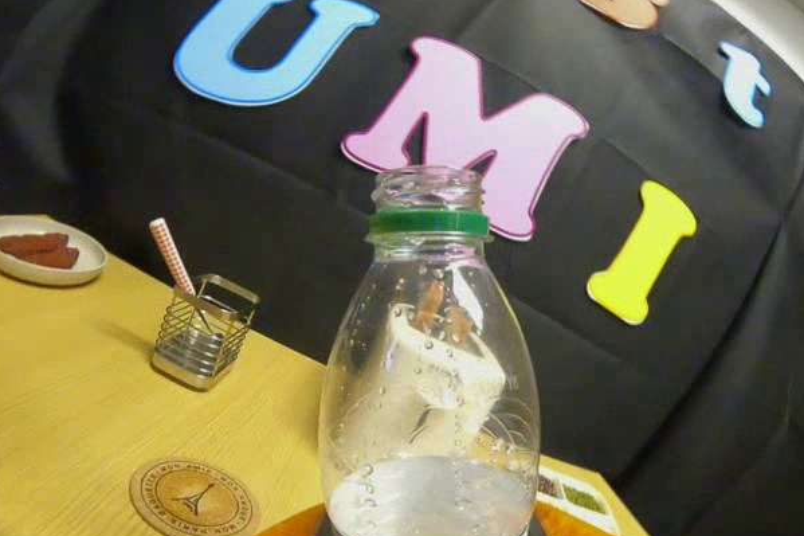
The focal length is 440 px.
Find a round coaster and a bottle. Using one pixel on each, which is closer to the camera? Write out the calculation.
Round coaster: pixel (192, 500), depth ~ 22.0 cm
Bottle: pixel (431, 446), depth ~ 9.6 cm
Compare the depths: 9.6 < 22.0
Closer to the camera: bottle
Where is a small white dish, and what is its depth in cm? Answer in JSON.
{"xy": [91, 272], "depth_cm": 44.7}
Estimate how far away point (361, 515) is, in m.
0.098
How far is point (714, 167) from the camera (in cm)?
73.3
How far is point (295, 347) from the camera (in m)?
0.690
